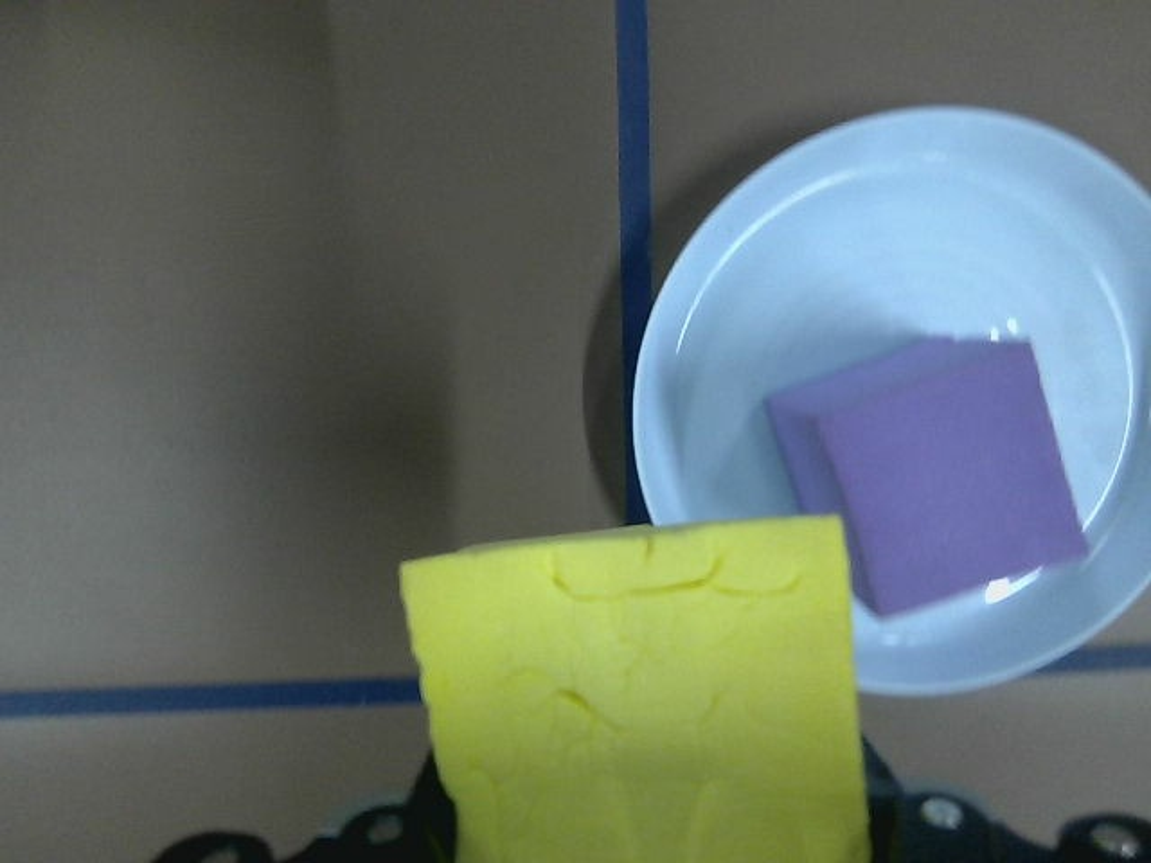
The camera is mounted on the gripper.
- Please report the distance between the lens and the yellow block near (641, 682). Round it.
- 11 cm
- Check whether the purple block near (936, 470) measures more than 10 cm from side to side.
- No
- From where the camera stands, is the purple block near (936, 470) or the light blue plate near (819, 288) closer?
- The purple block
